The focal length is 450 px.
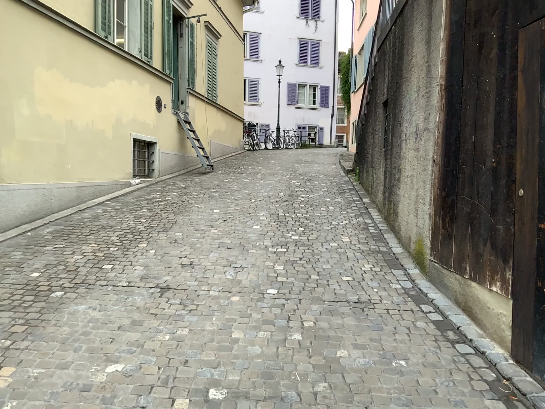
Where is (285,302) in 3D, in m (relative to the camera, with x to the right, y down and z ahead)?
(0.14, 0.82, 3.79)

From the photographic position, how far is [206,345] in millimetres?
3025

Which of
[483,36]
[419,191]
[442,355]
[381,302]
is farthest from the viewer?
[419,191]

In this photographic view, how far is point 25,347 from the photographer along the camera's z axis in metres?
2.87

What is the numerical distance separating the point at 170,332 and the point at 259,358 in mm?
703

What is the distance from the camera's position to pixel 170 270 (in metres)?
4.40

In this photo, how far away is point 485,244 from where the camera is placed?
3275mm

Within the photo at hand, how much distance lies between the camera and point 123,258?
4688 millimetres

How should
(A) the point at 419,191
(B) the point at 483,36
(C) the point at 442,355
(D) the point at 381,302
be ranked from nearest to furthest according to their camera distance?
(C) the point at 442,355
(B) the point at 483,36
(D) the point at 381,302
(A) the point at 419,191

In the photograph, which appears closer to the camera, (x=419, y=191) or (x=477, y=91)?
(x=477, y=91)

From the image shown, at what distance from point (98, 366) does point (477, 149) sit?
3025mm

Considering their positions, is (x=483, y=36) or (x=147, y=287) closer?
(x=483, y=36)

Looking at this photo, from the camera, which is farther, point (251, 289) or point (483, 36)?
point (251, 289)

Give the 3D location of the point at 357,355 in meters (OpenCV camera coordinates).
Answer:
(0.59, 0.99, 2.98)

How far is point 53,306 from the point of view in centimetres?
349

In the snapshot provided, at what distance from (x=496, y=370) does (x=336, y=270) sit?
1.96 m

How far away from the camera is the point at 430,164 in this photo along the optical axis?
4.33 meters

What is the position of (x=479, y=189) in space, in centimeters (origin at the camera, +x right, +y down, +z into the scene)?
(157, -11, 338)

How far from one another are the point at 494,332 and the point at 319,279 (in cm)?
164

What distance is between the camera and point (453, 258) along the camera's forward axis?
12.4 feet

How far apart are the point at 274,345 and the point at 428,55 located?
10.6 ft

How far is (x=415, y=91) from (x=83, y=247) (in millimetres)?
3985

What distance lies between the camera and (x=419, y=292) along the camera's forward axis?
4.23m
